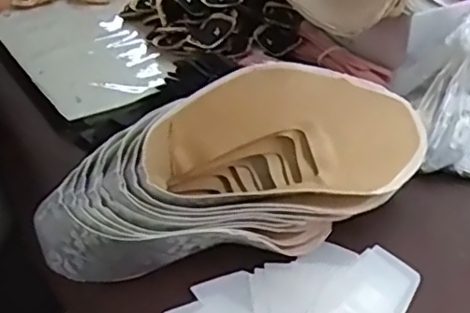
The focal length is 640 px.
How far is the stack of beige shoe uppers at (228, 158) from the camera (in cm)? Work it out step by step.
Endpoints: (50, 269), (401, 99)
Physical size: about 34.0 cm
Size in the image = sqrt((401 - 50)^2 + (269 - 99)^2) = 390 px
Depth = focal length * physical size / size in the image = 640 * 34.0 / 390 = 55.8 cm
